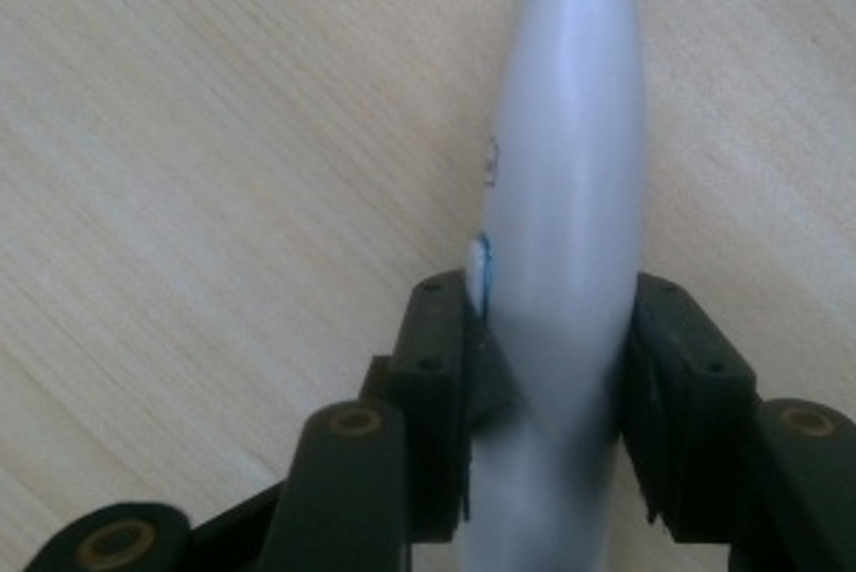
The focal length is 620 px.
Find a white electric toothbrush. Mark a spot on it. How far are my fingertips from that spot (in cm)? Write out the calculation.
Where the fingertips would meet: at (534, 314), depth: about 11.2 cm
White electric toothbrush: at (555, 251), depth: about 8.2 cm
Forward = object depth - fingertip depth = 8.2 - 11.2 = -3.0 cm
Right of the fingertips: about 0.1 cm
Down from the fingertips: about -1.0 cm
Distance = sqrt(forward^2 + right^2 + down^2) = sqrt((-3.0)^2 + 0.1^2 + (-1.0)^2) = 3.2 cm
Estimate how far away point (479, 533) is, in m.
0.095
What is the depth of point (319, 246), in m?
0.118
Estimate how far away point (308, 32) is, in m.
0.110
